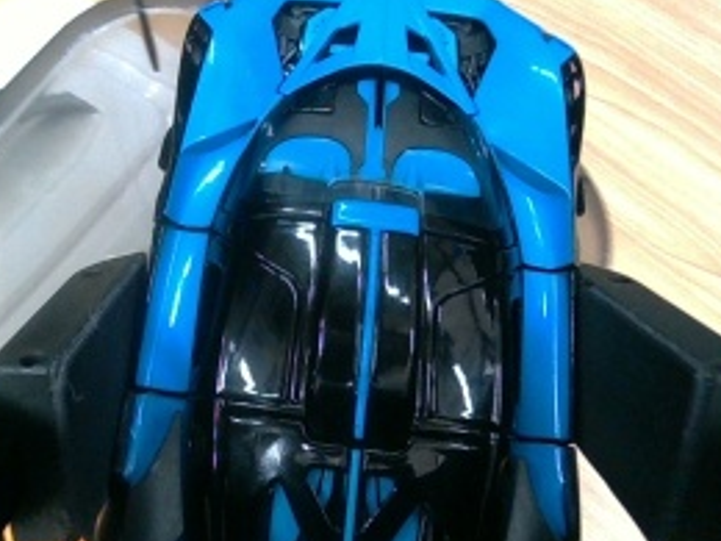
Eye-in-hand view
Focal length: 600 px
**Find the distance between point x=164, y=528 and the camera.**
7 centimetres.

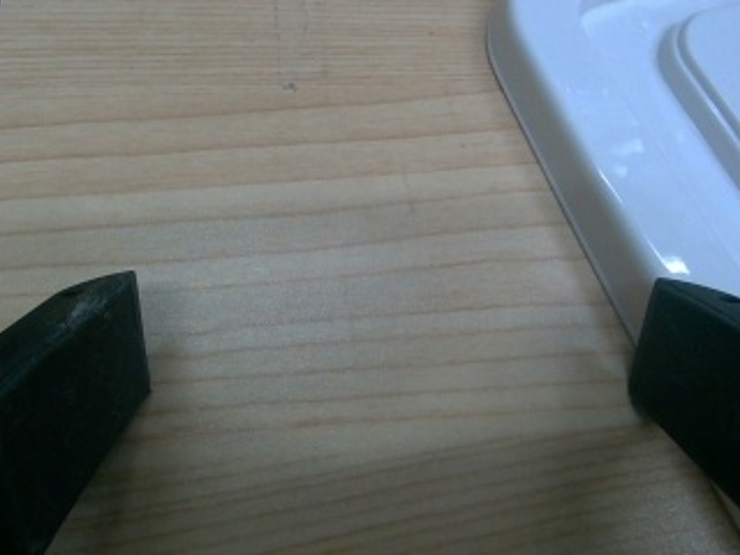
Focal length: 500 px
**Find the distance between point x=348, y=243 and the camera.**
11 centimetres.

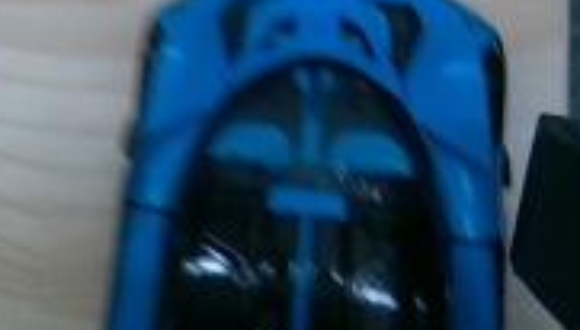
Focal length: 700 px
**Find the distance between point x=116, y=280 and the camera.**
12 centimetres.

